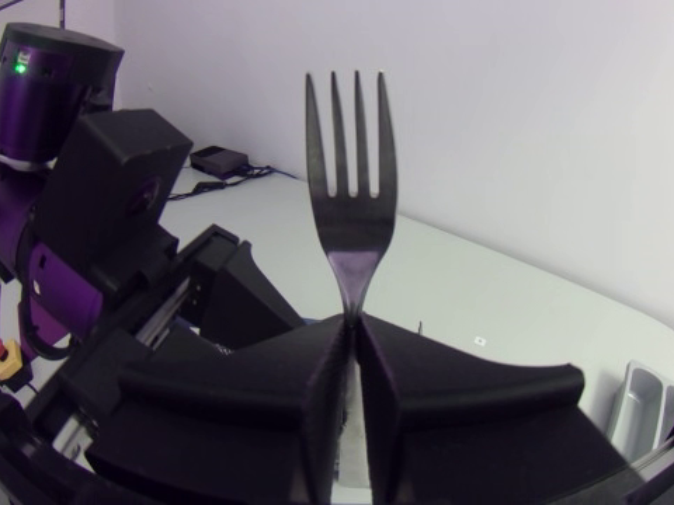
The camera is separated from point (120, 309) by 91mm.
Seen from the camera, point (250, 431) lies at a depth of 40mm.
Point (596, 348) is at a depth of 409mm.
Point (204, 345) sits 98mm from the camera.
The z-distance from the camera to point (354, 263) is 103mm.
Seen from the camera, point (291, 178) lies at a depth of 979mm.
Taking depth into account, point (596, 348) and point (204, 345) are 605mm apart.
Point (354, 263) and point (120, 309) sit about 83mm from each other.
